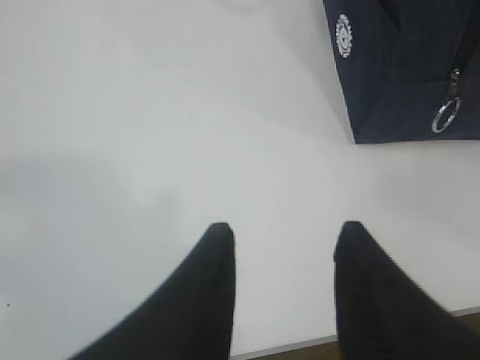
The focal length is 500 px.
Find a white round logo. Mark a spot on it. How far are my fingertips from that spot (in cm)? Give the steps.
Where the fingertips would meet: pixel (285, 258), depth: about 12.0 cm
White round logo: pixel (342, 29), depth: about 40.2 cm
Forward = object depth - fingertip depth = 40.2 - 12.0 = 28.2 cm
Right of the fingertips: about 5.1 cm
Down from the fingertips: about -10.8 cm
Straight-line distance = sqrt(forward^2 + right^2 + down^2) = sqrt(28.2^2 + 5.1^2 + (-10.8)^2) = 30.6 cm
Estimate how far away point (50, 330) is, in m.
0.343
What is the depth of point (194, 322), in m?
0.077
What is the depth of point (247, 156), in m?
0.419
